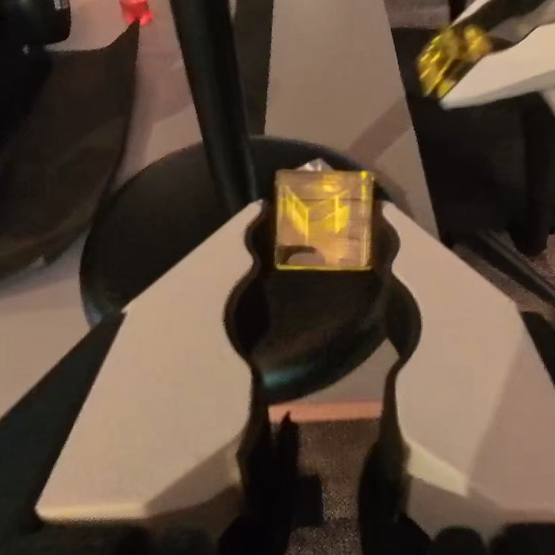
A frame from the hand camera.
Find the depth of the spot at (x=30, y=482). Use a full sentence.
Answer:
Seen from the camera, the spot at (x=30, y=482) lies at a depth of 7.1 centimeters.
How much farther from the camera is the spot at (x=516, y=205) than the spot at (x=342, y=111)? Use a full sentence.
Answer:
From the camera, the spot at (x=516, y=205) is more distant than the spot at (x=342, y=111) by 17.2 centimeters.
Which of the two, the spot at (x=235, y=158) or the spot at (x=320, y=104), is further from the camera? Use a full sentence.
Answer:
Of the spot at (x=235, y=158) and the spot at (x=320, y=104), the one with the larger depth is the spot at (x=320, y=104).
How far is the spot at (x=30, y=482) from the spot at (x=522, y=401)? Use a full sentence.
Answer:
The estimated distance from the spot at (x=522, y=401) to the spot at (x=30, y=482) is 6.8 centimeters.
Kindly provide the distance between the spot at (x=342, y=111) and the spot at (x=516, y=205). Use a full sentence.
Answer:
The 3D distance between the spot at (x=342, y=111) and the spot at (x=516, y=205) comes to 32.4 centimeters.
